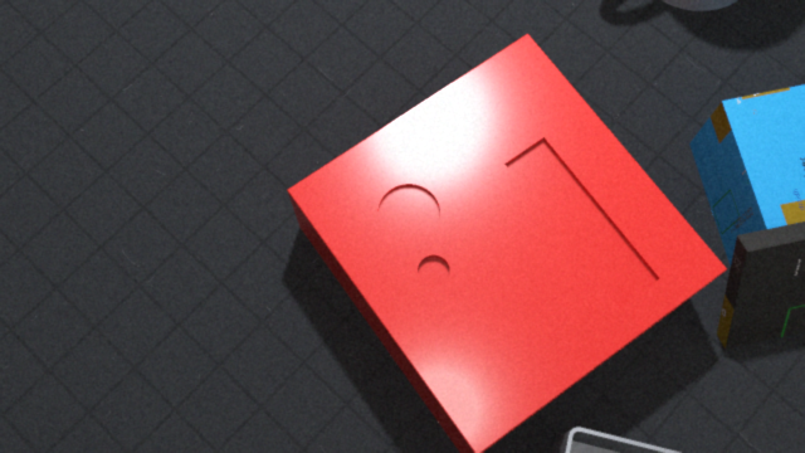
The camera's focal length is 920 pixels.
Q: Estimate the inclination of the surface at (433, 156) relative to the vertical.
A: ~90 degrees
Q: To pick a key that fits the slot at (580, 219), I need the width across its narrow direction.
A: ~27 millimetres
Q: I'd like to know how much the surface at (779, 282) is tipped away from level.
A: ~61 degrees
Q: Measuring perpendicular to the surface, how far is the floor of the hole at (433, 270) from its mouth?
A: ~5 millimetres
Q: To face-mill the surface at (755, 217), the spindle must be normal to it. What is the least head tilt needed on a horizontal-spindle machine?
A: ~1 degree
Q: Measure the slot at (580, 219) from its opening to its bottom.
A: ~4 millimetres
